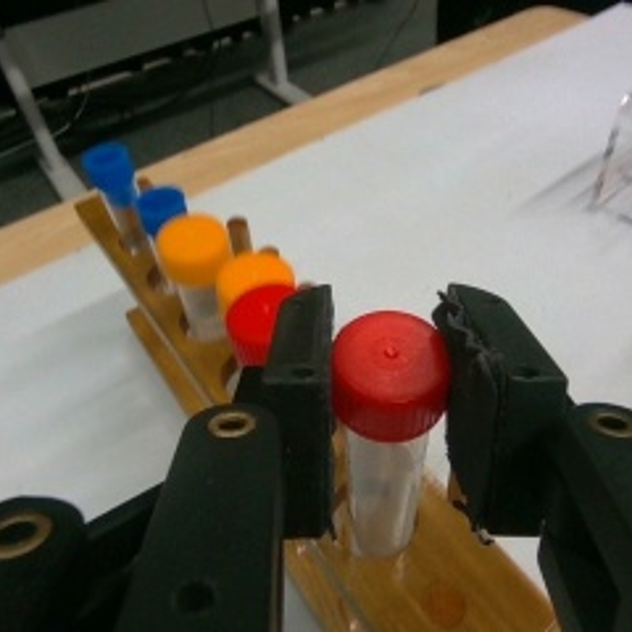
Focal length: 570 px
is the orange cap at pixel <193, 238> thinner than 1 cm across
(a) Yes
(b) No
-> b
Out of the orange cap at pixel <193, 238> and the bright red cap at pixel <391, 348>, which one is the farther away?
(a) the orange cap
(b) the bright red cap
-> a
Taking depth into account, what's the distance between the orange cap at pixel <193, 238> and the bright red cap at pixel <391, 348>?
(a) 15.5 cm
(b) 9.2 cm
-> b
